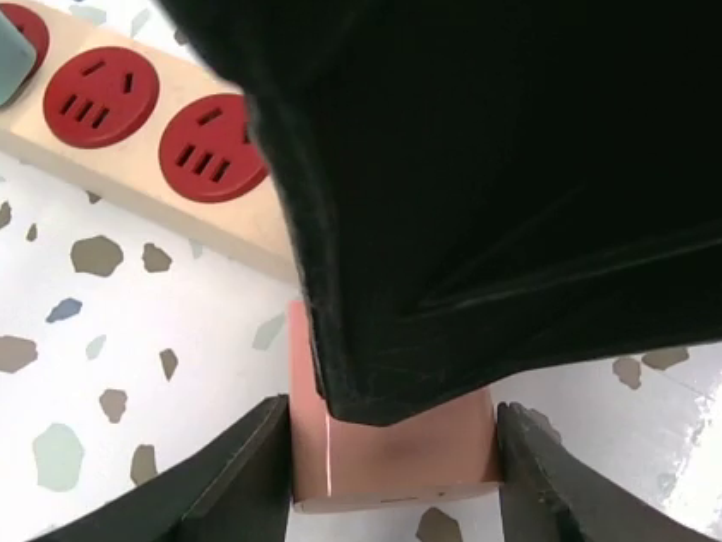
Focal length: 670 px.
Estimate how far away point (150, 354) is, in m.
0.211
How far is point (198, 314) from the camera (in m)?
0.214
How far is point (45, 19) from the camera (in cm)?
22.1
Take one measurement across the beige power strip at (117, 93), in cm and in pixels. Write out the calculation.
Physical span ~ 5.0 cm
Endpoints: (76, 184), (140, 45)
Apparent span = sqrt((140 - 76)**2 + (184 - 45)**2) = 153 px
